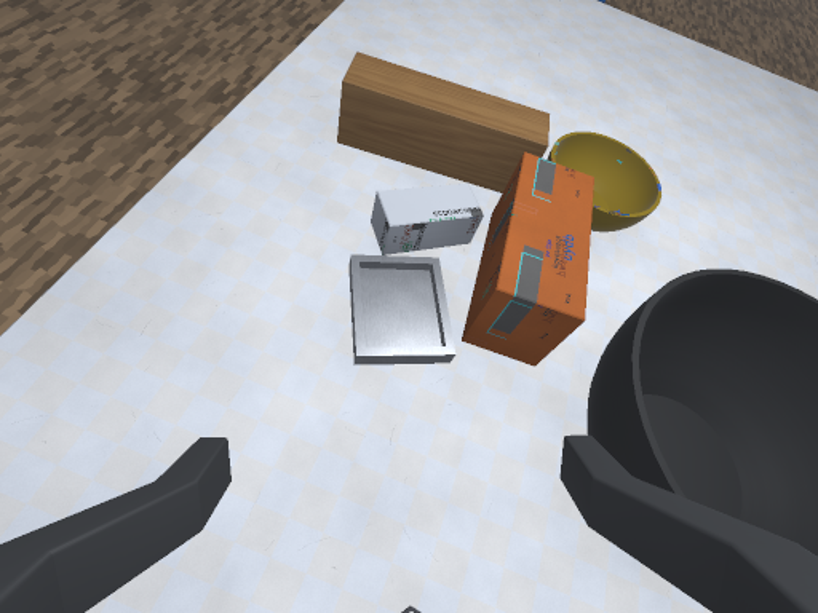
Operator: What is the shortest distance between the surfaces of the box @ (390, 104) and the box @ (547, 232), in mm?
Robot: 28 millimetres
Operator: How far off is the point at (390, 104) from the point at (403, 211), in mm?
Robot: 93 millimetres
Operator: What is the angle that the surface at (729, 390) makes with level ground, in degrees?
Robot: 53°
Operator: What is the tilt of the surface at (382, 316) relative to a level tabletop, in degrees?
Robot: 0°
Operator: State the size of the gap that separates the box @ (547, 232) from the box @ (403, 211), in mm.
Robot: 11 millimetres
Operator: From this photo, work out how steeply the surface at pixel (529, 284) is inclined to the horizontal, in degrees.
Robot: 0°
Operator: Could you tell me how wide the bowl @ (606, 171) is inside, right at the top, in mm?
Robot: 91 millimetres
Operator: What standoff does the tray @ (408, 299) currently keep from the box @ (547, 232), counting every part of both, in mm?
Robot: 10 millimetres
